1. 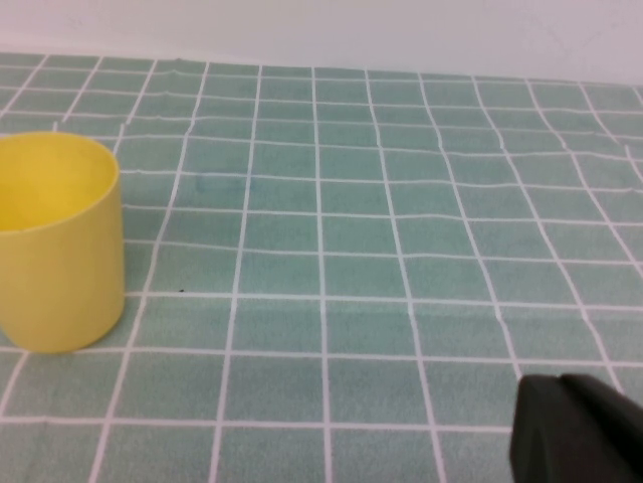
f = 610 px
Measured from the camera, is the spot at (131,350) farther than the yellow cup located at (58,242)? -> Yep.
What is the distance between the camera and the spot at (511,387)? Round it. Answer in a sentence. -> Looking through the camera, the spot at (511,387) is about 30 cm away.
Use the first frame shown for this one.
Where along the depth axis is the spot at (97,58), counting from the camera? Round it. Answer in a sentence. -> The range from the camera to the spot at (97,58) is 57 cm.
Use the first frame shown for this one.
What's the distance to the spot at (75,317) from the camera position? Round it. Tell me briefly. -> The depth at the spot at (75,317) is 28 cm.
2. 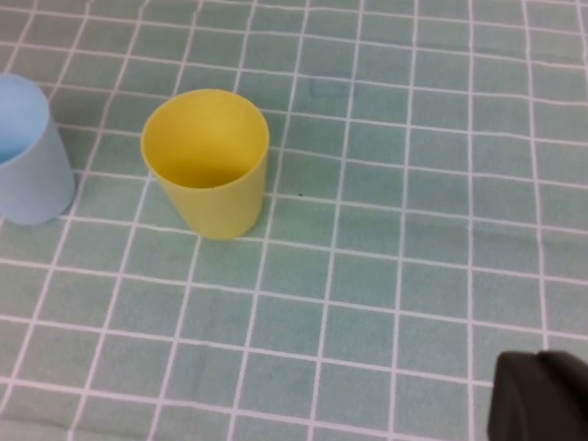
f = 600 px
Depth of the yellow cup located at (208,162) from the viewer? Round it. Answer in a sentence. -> The yellow cup located at (208,162) sits 44 cm from the camera.
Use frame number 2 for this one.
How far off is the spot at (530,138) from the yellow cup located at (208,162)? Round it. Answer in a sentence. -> The straight-line distance between the yellow cup located at (208,162) and the spot at (530,138) is 26 cm.
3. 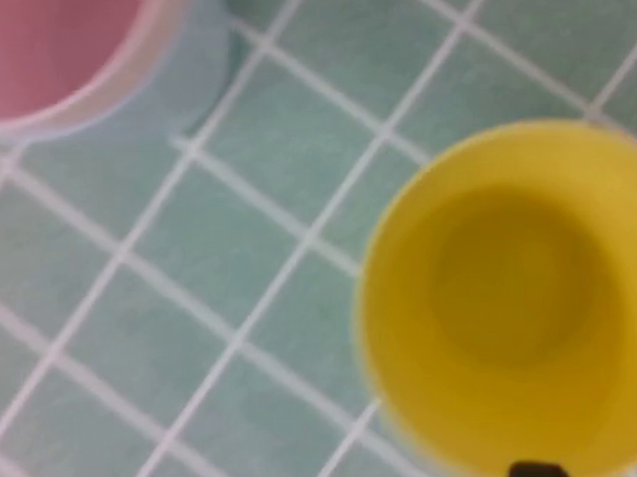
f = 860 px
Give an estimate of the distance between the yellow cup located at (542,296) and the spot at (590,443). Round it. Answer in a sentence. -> Going straight from the yellow cup located at (542,296) to the spot at (590,443) covers 8 cm.
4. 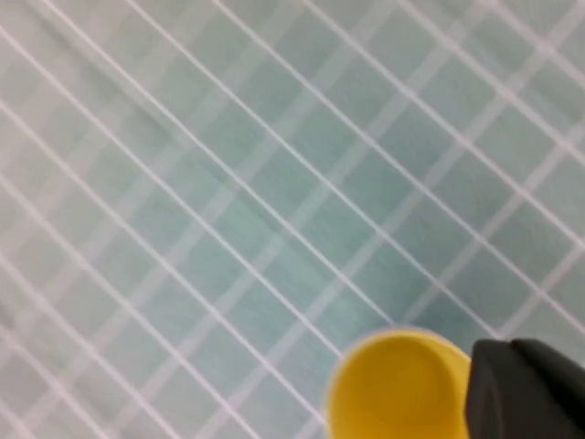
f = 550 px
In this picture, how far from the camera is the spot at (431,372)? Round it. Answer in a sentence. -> In camera coordinates, the spot at (431,372) has a depth of 32 cm.
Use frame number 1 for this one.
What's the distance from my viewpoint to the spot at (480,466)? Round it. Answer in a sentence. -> Seen from the camera, the spot at (480,466) lies at a depth of 27 cm.
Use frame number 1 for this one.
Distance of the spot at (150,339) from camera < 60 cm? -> Yep.
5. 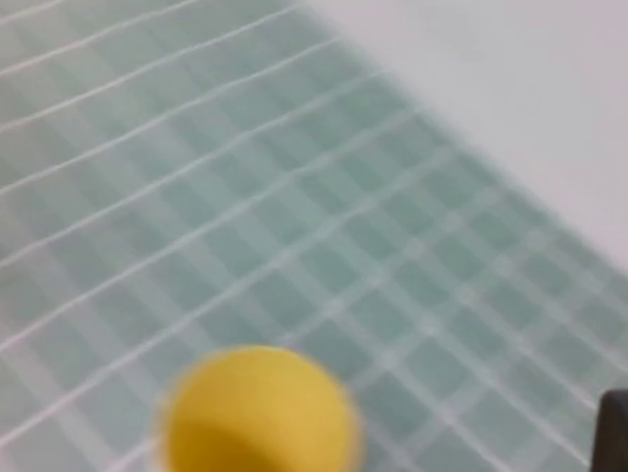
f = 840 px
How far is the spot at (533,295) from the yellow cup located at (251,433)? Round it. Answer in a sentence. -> As the crow flies, the spot at (533,295) to the yellow cup located at (251,433) is 23 cm.
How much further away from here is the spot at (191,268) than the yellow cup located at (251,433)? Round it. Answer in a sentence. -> Along the viewing axis, the spot at (191,268) lies beyond the yellow cup located at (251,433) by 11 cm.
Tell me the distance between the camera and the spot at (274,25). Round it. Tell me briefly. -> The spot at (274,25) sits 67 cm from the camera.
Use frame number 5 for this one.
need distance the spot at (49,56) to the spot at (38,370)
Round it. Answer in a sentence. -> The distance of the spot at (49,56) from the spot at (38,370) is about 25 cm.
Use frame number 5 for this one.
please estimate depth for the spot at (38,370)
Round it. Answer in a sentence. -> The distance between the camera and the spot at (38,370) comes out to 45 cm.
